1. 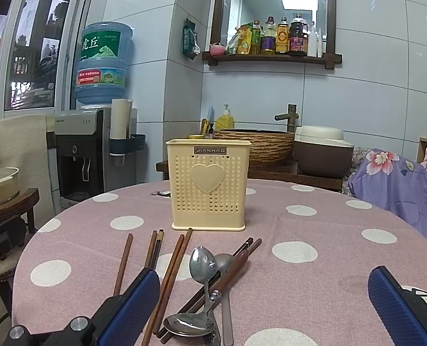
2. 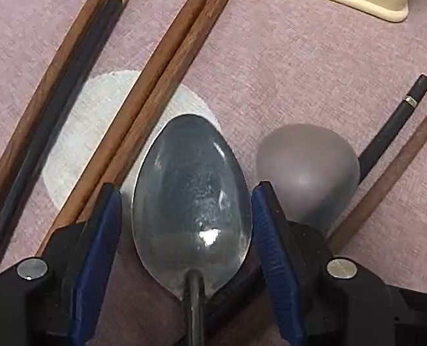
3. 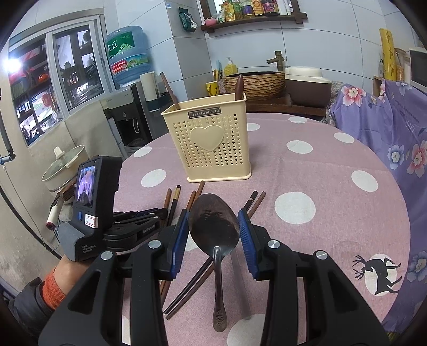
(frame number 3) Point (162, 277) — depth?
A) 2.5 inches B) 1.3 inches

A)

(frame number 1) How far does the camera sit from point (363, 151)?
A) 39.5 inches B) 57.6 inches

A)

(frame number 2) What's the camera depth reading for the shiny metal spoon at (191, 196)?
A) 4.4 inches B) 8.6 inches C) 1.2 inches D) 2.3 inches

A)

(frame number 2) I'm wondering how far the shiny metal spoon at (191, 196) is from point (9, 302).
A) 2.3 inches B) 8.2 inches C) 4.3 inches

A)

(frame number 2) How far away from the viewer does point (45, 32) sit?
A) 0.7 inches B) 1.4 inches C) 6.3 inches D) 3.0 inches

C)

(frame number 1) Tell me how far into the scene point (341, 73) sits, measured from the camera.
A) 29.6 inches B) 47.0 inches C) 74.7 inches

B)

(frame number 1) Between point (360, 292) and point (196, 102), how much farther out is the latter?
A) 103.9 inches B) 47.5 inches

B)

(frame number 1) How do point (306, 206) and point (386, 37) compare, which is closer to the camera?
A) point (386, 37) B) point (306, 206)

B)

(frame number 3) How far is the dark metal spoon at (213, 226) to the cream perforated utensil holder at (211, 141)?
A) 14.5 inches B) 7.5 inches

B)

